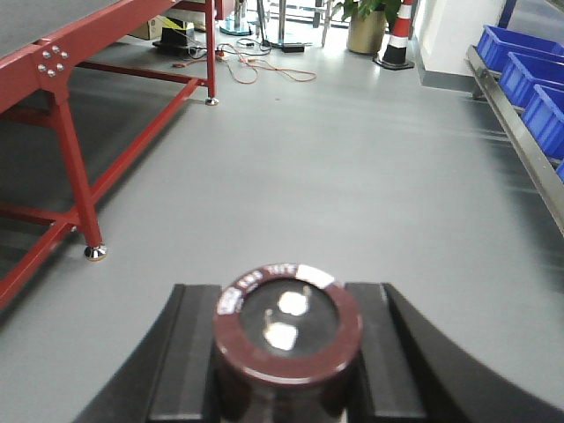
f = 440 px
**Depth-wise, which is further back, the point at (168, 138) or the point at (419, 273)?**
The point at (168, 138).

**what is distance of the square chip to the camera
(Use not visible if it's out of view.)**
not visible

